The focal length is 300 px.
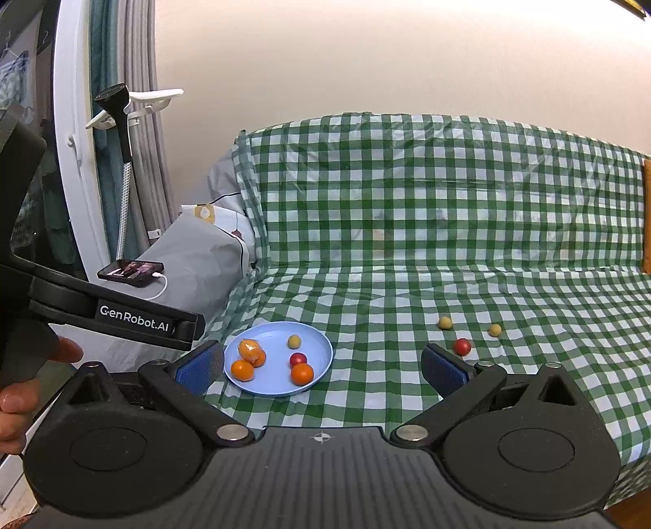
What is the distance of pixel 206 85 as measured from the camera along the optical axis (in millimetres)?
919

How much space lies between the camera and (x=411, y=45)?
2.422 feet

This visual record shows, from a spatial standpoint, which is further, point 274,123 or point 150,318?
point 274,123

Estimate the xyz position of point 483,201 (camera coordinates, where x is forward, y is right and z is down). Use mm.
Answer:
(745, 442, -198)

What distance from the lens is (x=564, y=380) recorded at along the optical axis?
6.6 centimetres

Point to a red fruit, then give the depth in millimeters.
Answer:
(298, 359), 499 millimeters

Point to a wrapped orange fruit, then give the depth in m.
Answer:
(252,351), 0.480 m

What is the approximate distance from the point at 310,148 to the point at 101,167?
2.499 feet

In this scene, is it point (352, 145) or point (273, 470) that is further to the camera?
point (352, 145)

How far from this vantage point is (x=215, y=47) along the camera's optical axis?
0.85 m

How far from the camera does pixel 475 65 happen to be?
2.341ft

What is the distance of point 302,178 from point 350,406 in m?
0.62

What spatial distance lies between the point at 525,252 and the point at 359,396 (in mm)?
660

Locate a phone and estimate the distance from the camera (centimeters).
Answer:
[131, 269], 50.9 centimeters

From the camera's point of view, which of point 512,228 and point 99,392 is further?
point 512,228

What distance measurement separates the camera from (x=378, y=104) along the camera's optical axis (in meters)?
0.84

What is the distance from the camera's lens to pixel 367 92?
0.83 meters

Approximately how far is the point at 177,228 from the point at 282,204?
0.30 meters

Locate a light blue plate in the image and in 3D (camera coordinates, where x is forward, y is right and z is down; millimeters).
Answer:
(317, 338), at (562, -10, 123)

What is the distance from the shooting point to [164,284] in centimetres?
50.1

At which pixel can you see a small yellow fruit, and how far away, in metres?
[294, 340], 0.555 metres

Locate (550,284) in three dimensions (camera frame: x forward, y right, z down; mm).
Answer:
(658, 617, 31)
